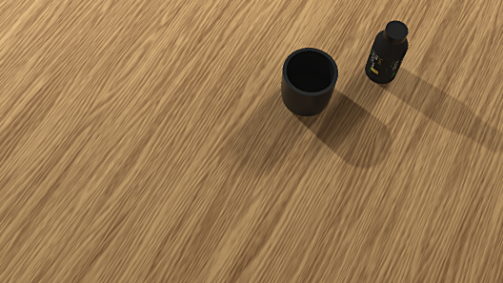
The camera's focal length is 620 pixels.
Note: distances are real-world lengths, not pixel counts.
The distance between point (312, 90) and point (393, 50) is 128mm.
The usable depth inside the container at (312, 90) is 60mm.
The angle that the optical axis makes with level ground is 66°.
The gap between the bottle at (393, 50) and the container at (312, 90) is 59mm.
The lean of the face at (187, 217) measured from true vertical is 90°.
